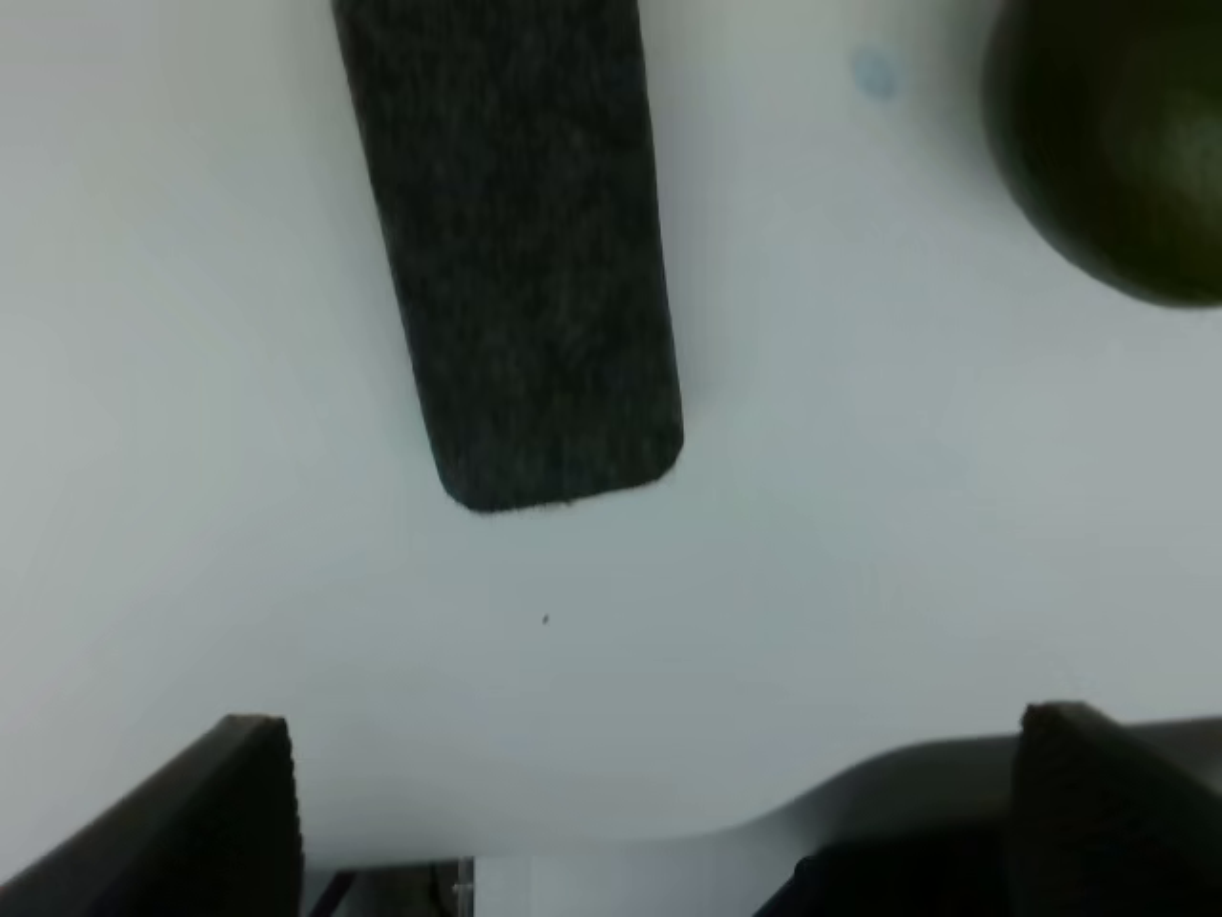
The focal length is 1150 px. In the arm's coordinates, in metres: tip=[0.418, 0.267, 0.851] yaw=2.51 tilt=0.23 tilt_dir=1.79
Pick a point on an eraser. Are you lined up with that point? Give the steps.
Eraser: pixel (516, 249)
Spot straight below the gripper: (533, 327)
Gap right in the picture: about -0.002 m
Gap up in the picture: about 0.015 m
Picture right, in the arm's axes = (cos(yaw), sin(yaw)) = (cos(2.51), sin(2.51)) = (-0.807, 0.590)
Picture up, in the arm's axes = (-sin(yaw), cos(yaw)) = (-0.590, -0.807)
Move = gap right * picture right + gap up * picture up = -0.002 * (-0.807, 0.590) + 0.015 * (-0.590, -0.807) = (-0.007, -0.013) m
Target = tip + move = (0.418, 0.267) + (-0.007, -0.013) = (0.411, 0.254) m
Length of the move = sqrt((-0.007)^2 + (-0.013)^2) = 0.015 m
Lined up (within 0.02 m)? 0.015 < 0.02, so yes
